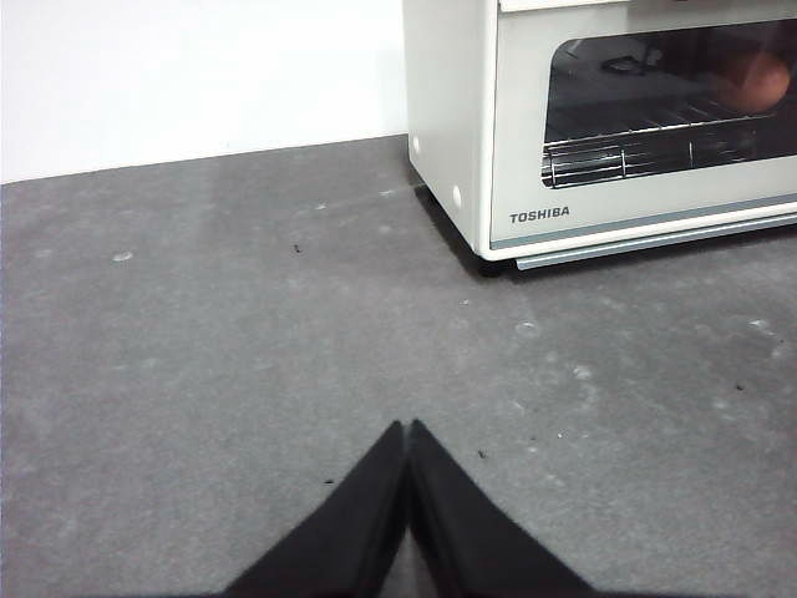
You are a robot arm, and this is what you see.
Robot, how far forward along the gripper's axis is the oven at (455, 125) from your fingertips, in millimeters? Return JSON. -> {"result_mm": 290}
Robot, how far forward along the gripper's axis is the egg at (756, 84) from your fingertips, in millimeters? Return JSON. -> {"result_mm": 280}
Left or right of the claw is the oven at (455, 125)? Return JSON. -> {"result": "right"}
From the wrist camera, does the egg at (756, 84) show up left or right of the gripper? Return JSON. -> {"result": "right"}
